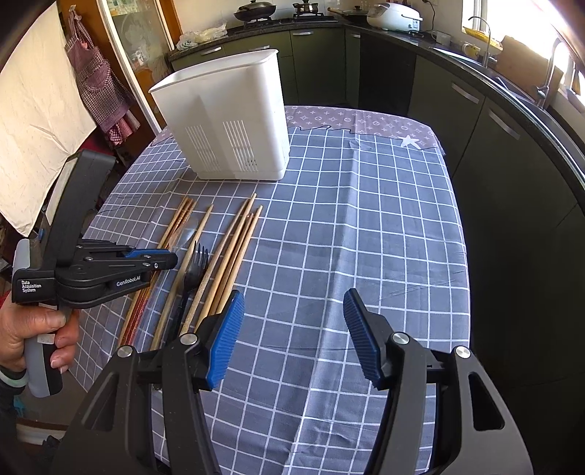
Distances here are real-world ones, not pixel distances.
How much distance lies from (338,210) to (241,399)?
216mm

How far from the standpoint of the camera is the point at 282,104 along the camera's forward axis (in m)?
0.22

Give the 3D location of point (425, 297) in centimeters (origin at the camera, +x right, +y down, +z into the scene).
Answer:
(13.0, 5.5, 18.5)

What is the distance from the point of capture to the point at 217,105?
18.8 centimetres

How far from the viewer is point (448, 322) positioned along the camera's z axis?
16.7cm

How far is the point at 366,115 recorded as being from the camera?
1.144ft

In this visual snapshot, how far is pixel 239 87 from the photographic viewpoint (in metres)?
0.17

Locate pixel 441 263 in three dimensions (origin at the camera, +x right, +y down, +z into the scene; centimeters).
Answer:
(16.0, 2.3, 19.9)

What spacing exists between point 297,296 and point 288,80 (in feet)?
5.76

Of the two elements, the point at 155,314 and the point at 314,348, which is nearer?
the point at 314,348

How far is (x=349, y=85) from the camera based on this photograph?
4.650 feet

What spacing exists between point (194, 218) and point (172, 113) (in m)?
0.14

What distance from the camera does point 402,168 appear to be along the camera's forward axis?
27.1 cm

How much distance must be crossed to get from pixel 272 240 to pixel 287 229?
0.067 feet

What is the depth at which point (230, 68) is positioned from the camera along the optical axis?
0.15 m

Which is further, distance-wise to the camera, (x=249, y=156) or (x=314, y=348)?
(x=249, y=156)

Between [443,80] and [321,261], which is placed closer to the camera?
[321,261]

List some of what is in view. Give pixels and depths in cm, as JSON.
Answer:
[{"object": "table", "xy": [365, 225], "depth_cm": 23.3}, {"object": "black plastic fork", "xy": [196, 270], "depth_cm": 22.9}, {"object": "chopsticks", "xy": [231, 250], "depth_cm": 23.4}]
